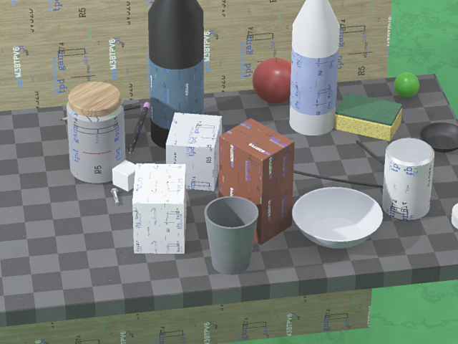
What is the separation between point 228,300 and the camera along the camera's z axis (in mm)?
2568

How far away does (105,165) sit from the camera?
2741 mm

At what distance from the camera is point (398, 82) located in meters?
2.954

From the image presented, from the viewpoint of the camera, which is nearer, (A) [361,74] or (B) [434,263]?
(B) [434,263]

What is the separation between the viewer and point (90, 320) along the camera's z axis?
12.056 feet

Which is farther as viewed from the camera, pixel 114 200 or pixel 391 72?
pixel 391 72

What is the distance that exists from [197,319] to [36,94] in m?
0.679

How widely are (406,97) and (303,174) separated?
0.939ft

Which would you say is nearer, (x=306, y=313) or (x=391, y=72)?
(x=306, y=313)

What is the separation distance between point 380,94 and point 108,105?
535 millimetres

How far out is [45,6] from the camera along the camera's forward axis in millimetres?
3222

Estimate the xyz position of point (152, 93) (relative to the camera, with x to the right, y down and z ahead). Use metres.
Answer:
(-0.124, -0.126, 2.808)

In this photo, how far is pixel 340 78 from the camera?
3.426 meters

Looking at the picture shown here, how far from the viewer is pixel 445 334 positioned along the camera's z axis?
380.2 cm

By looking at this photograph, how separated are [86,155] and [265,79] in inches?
14.35

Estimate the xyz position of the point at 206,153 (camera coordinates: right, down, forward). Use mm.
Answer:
(-35, -30, 2710)

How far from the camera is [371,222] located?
8.714ft
